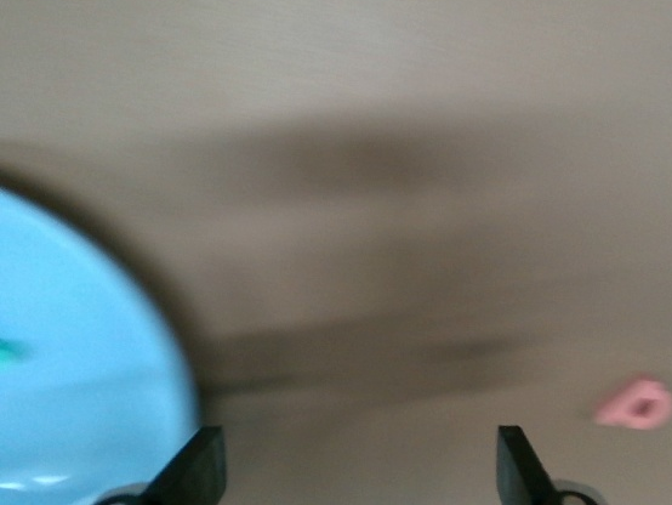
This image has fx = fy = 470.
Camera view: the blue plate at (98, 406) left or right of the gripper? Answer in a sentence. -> The lateral correction needed for the blue plate at (98, 406) is to the left.
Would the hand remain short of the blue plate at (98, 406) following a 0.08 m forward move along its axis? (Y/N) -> N
